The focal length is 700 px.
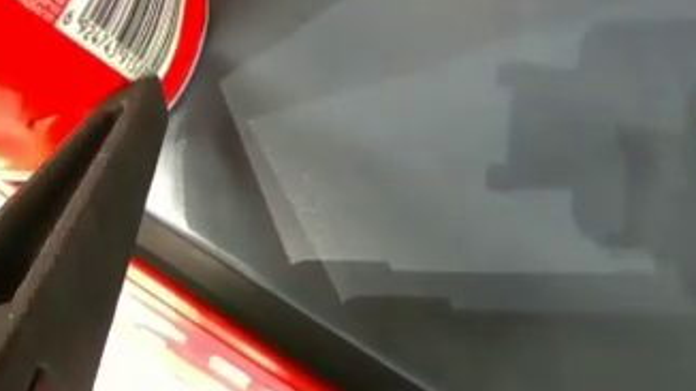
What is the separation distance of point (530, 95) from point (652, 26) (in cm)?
3.0

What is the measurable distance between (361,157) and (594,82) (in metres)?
0.049

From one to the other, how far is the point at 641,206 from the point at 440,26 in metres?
0.053

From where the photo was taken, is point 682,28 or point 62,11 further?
point 682,28

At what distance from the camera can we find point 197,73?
14.7cm

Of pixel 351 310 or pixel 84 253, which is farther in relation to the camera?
pixel 351 310

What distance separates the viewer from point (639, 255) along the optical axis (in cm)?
13.2

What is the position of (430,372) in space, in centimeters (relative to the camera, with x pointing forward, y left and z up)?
(13.5, -1.6, -3.3)

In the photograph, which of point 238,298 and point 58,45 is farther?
point 238,298

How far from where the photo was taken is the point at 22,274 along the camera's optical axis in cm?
8.9

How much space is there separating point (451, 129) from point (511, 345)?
0.042 m

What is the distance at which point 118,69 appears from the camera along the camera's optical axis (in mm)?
125

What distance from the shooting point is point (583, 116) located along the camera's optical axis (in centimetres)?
13.7

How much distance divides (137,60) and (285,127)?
0.102ft

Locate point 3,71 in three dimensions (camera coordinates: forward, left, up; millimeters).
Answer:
(109, 53, 19)

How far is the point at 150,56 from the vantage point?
131 millimetres

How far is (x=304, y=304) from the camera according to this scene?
14.2 cm

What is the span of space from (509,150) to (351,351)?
50 mm

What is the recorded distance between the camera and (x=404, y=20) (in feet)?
0.472

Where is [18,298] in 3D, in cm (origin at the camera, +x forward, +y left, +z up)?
(8.1, 3.6, -1.1)

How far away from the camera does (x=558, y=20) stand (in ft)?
0.463
